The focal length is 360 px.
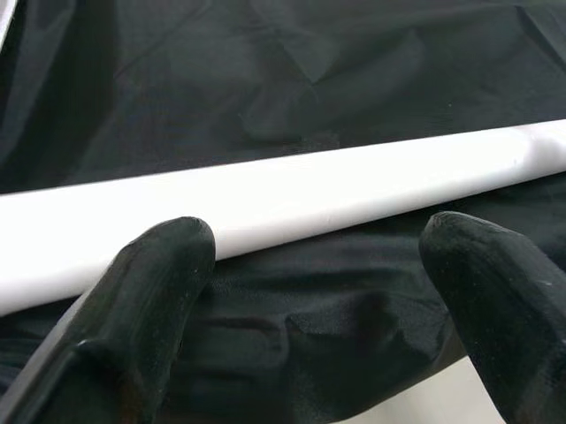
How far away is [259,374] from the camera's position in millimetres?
121

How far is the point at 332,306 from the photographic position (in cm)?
13.3

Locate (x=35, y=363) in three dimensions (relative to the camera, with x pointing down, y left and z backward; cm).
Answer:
(2.4, 3.9, -5.5)

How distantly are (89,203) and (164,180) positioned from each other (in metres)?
0.025

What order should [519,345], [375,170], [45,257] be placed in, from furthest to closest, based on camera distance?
[375,170], [45,257], [519,345]

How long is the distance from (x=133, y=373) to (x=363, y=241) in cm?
10.9

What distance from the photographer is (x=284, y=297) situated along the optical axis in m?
0.133

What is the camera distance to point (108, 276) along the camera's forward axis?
0.066 metres

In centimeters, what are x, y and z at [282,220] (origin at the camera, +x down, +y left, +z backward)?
(0.4, 0.2, -12.8)

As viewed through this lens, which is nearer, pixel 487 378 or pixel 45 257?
pixel 487 378

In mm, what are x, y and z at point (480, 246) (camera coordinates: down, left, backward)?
(8, -40, -75)

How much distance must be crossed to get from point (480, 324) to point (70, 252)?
10.9 centimetres

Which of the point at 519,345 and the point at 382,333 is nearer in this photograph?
the point at 519,345

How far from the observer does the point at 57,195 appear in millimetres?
116

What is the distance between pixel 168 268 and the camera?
74mm

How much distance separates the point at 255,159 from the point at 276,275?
2.55 inches

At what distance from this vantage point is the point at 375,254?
0.492 ft

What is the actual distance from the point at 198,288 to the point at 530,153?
17.7 centimetres

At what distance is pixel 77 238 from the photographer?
108mm

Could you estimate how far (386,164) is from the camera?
151mm

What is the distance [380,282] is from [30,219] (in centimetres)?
12.4

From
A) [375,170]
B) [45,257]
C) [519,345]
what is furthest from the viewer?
[375,170]

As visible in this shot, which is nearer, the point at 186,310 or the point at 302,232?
the point at 186,310
